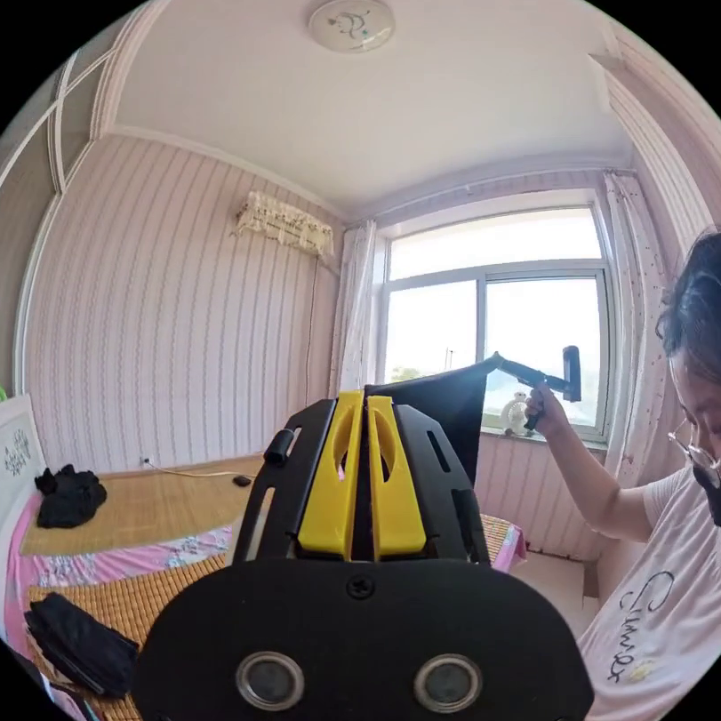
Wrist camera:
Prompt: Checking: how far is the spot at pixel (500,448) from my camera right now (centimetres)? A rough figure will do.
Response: Around 163 centimetres

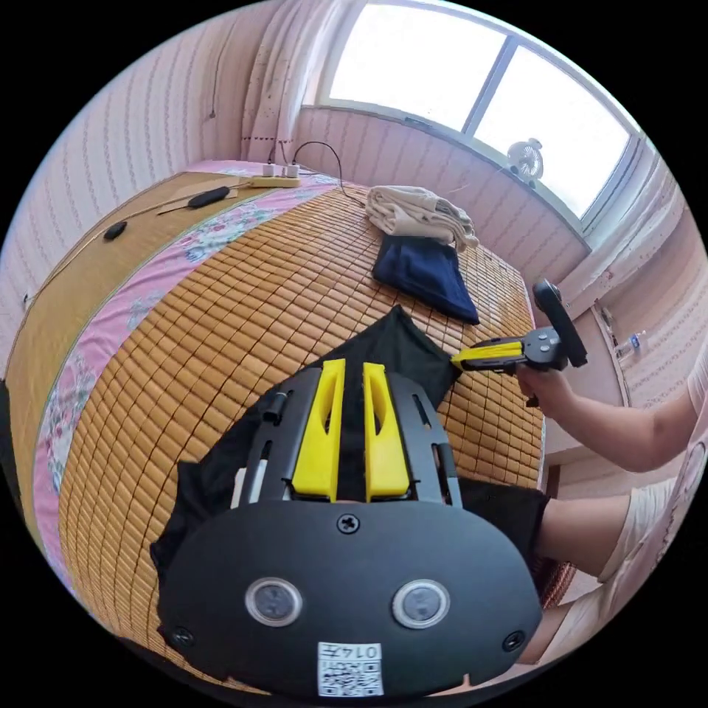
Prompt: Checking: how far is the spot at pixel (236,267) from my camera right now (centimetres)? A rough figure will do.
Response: Around 37 centimetres

